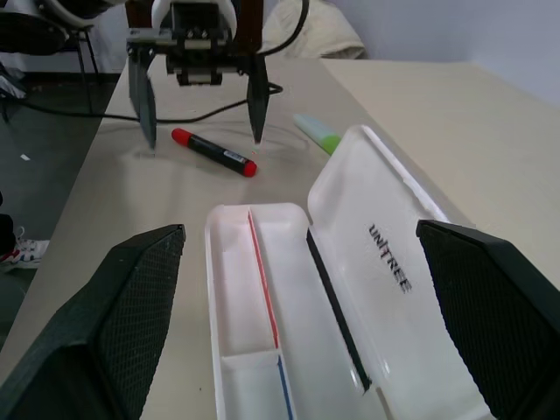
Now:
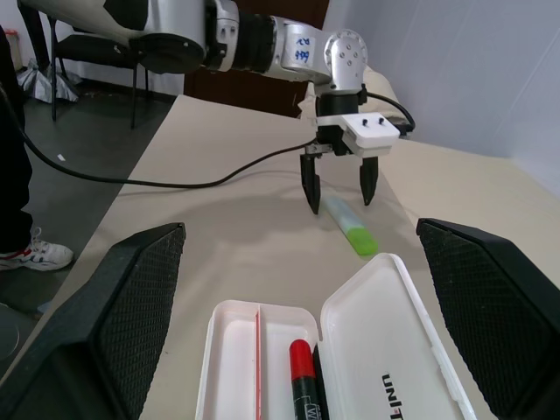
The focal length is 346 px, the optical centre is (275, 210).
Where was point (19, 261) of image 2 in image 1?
[10, 263]
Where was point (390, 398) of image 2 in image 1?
[378, 242]
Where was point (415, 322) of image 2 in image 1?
[389, 172]
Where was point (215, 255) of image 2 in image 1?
[199, 180]
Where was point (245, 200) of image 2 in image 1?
[218, 132]
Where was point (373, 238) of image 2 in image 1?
hidden
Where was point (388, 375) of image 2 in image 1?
[374, 226]
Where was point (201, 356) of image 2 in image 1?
[204, 260]
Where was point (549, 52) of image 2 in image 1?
out of view
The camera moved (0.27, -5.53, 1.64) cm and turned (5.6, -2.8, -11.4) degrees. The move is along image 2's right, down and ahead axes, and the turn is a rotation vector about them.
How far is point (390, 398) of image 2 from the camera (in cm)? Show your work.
Match in image 1: (378, 242)
Lens distortion: small
With the camera's turn undone = (378, 242) rotated by (-5.6, 2.8, 11.4) degrees = (386, 299)
Parallax in y = 299 - 398 = -99 px
Pixels from centre = 299 - 210 = 89 px
Depth = (focal length * move down - pixels from centre * move ahead) / parallax = (346 * (-5.53) - 89 * 1.64) / (-99) = (-1913.38 - 145.96) / (-99) = -2059.34 / (-99) = 20.8 cm
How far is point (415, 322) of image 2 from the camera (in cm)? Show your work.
Match in image 1: (389, 172)
Lens distortion: small
With the camera's turn undone = (389, 172) rotated by (-5.6, 2.8, 11.4) degrees = (410, 231)
Parallax in y = 231 - 322 = -91 px
Pixels from centre = 231 - 210 = 21 px
Depth = (focal length * move down - pixels from centre * move ahead) / parallax = (346 * (-5.53) - 21 * 1.64) / (-91) = (-1913.38 - 34.44) / (-91) = -1947.82 / (-91) = 21.4 cm
